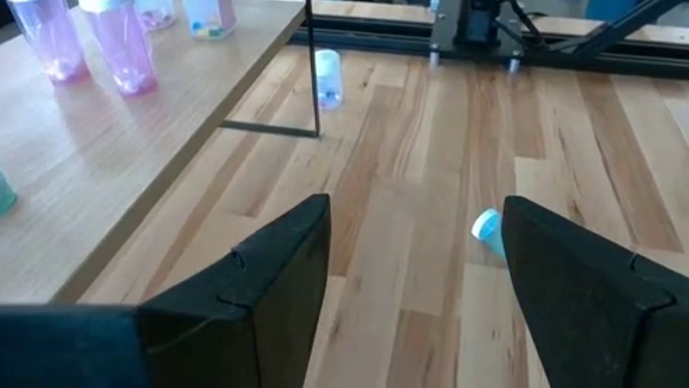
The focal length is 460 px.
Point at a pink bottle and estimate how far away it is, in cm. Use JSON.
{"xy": [104, 0], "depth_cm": 24.3}
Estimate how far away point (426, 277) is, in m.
0.344
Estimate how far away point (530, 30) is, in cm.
61.1
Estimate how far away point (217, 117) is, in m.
0.269
